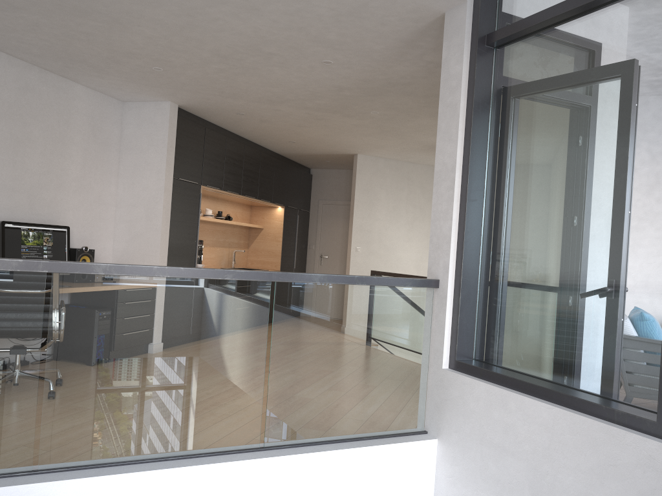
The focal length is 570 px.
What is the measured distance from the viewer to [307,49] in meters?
4.24

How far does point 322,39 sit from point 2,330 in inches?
110

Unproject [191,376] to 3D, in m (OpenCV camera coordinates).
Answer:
(-0.66, 0.60, 2.70)

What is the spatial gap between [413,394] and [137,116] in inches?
179

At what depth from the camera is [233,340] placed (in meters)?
2.79

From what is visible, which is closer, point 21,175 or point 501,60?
point 501,60

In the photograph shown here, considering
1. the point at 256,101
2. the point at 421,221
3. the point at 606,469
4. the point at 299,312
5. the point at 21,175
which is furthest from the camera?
the point at 421,221

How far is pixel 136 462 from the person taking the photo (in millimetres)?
2588

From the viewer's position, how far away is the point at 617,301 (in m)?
2.50

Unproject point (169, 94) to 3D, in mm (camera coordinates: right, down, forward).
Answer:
(-1650, -1565, 5843)

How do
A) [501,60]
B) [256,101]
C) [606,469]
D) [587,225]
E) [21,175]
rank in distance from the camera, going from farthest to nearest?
[256,101], [21,175], [501,60], [587,225], [606,469]

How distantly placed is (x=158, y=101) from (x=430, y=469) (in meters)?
4.74

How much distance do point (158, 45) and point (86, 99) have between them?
1806 mm

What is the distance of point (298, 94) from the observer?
550 centimetres

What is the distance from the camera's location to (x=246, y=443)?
284 cm

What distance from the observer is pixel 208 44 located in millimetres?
4292

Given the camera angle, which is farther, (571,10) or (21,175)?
(21,175)

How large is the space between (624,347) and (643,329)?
12cm

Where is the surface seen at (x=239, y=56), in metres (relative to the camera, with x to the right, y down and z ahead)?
(-0.72, -1.51, 4.51)

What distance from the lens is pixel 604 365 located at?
8.31 ft

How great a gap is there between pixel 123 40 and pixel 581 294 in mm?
3656

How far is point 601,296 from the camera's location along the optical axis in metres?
2.57

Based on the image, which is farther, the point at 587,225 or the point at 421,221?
the point at 421,221
